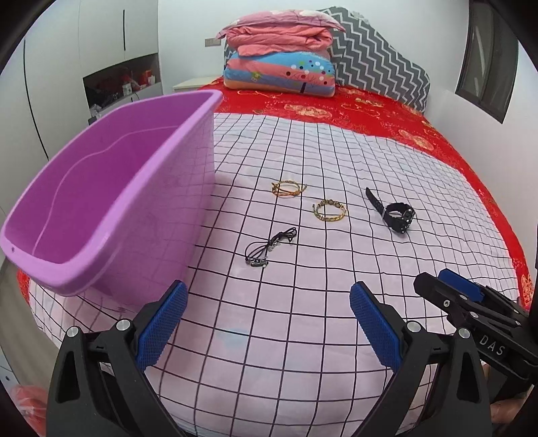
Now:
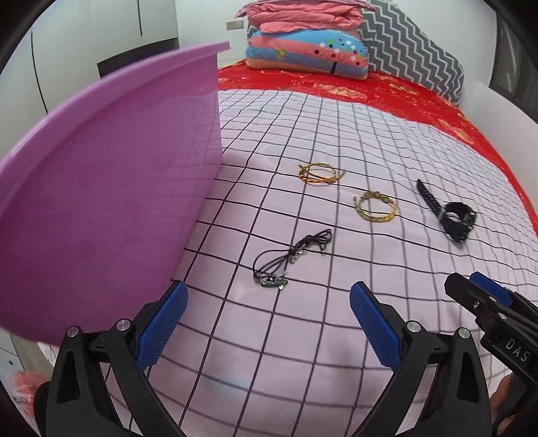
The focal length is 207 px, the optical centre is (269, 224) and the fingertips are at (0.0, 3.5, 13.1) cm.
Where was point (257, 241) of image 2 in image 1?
[246, 237]
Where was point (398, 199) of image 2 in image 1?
[348, 204]
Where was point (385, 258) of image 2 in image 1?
[336, 245]
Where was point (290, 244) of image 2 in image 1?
[268, 239]
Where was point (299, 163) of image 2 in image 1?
[272, 181]
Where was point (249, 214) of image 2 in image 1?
[238, 219]
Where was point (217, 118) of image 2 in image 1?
[210, 145]
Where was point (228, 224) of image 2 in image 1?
[224, 227]
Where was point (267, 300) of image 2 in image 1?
[255, 274]
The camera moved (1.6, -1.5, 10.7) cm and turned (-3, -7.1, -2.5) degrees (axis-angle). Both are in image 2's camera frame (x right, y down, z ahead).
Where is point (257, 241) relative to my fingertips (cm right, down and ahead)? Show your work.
In image 1: (246, 237)
Lens distortion: small
Corrected for the turn = (246, 237) rotated by (3, 7.1, 2.5) degrees = (271, 226)
Disparity in y = 226 − 241 = -15 px
Pixels from centre = 226 − 224 = 2 px
Depth = (focal length × move down − pixels from centre × move ahead) ÷ disparity = (207 × (-1.5) − 2 × 10.7) ÷ (-15) = (-310.5 − 21.4) ÷ (-15) = -331.9 ÷ (-15) = 22.1 cm
Right of the camera = (x − centre x) × depth ÷ focal length = (257 − 269) × 22.1 ÷ 207 = -1.3 cm
Down from the camera = (y − centre y) × depth ÷ focal length = (241 − 224) × 22.1 ÷ 207 = 1.8 cm
From the fingertips = (right, down, depth) − fingertips = (-1.3, 1.8, 22.1) − (0.0, 3.5, 13.1) = (-1.3, -1.7, 9.0) cm
If I closed now, would that point be between the fingertips? no
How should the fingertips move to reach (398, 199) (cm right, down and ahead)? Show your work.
In image 1: (348, 204)
Lens distortion: too large to triangulate
Estimated depth ≈ 26.9 cm
Right of the camera ≈ 19.7 cm
Down from the camera ≈ -3.9 cm
From the fingertips = (right, down, depth) − fingertips = (19.7, -3.9, 26.9) − (0.0, 3.5, 13.1) = (19.7, -7.4, 13.8) cm
If I closed now, would that point be between the fingertips? no
